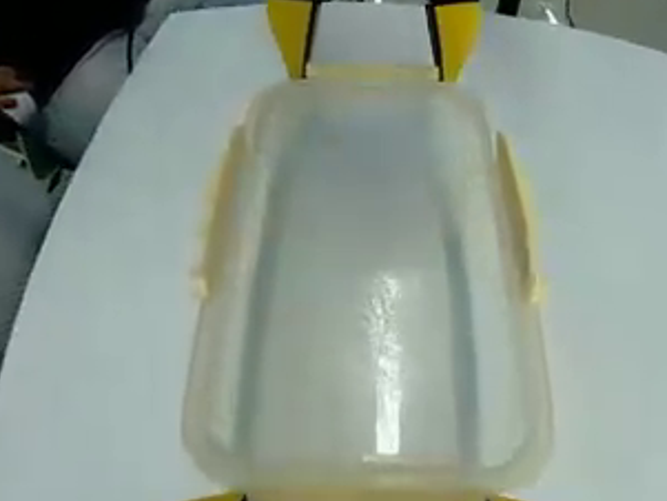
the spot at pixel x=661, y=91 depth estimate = 0.370 m
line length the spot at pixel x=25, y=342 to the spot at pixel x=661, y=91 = 0.575 m
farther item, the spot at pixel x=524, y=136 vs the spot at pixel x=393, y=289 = the spot at pixel x=524, y=136
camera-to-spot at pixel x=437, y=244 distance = 0.189 m
